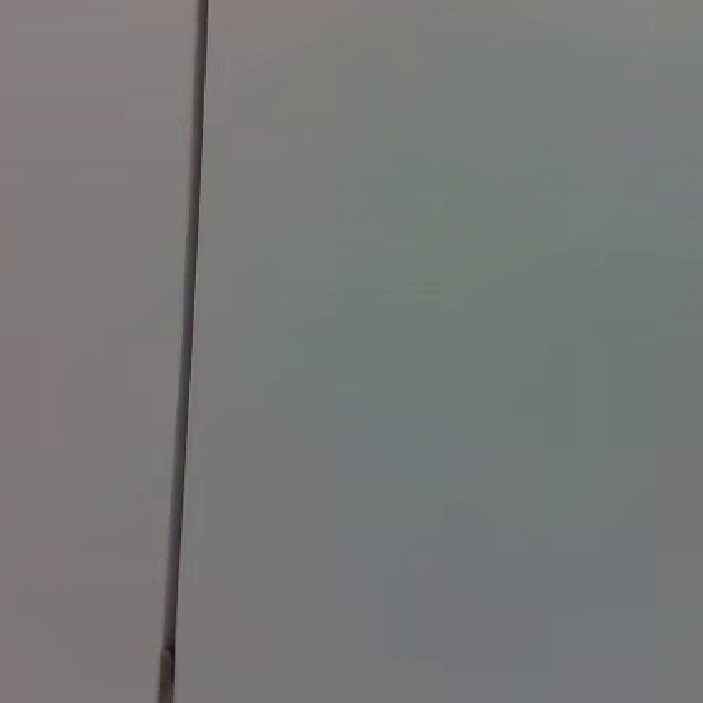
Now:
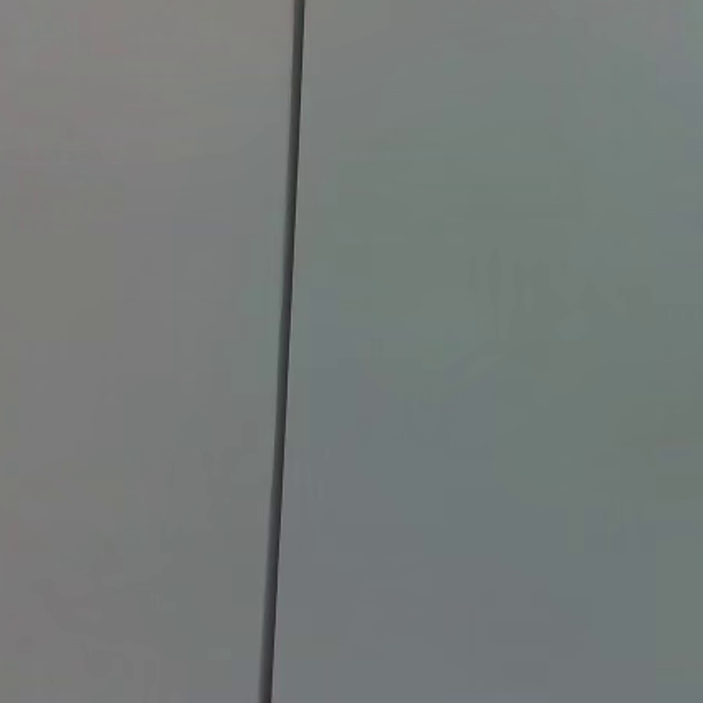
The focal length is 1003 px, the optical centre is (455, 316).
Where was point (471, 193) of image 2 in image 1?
[385, 102]
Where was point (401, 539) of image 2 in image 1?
[309, 454]
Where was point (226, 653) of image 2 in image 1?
[130, 568]
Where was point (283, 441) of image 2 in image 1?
[189, 355]
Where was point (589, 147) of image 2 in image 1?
[506, 56]
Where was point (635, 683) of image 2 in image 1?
[540, 594]
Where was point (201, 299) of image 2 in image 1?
[103, 208]
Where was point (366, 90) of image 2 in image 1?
out of view
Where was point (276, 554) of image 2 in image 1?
[182, 469]
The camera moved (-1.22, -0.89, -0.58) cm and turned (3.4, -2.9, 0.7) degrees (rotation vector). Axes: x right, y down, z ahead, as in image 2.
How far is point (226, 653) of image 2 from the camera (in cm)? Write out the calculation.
Same point in image 1: (130, 568)
Lens distortion: small
Corrected for the turn = (130, 568) rotated by (-3.4, 2.9, -0.7) degrees = (184, 632)
Parallax in x = 184 − 226 = -42 px
Pixels from centre = 184 − 455 = -271 px
Depth = (focal length × move right − pixels from centre × move ahead) / parallax = (1003 × (-1.22) − (-271) × (-0.58)) / (-42) = (-1223.66 − 157.18) / (-42) = -1380.84 / (-42) = 32.9 cm
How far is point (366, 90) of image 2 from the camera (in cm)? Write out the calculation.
Same point in image 1: out of view, so can't triangulate
Estimated depth ≈ 36.1 cm
